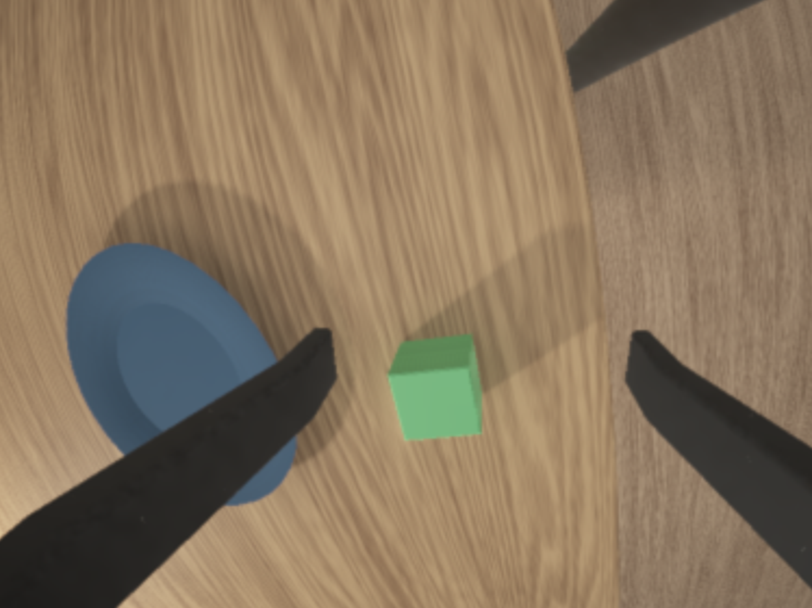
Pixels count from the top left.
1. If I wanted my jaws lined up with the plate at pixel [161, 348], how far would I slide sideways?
19.5 centimeters to the left.
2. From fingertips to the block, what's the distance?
10.0 centimeters.
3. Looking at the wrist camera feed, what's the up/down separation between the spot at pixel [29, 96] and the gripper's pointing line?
10.3 centimeters up.
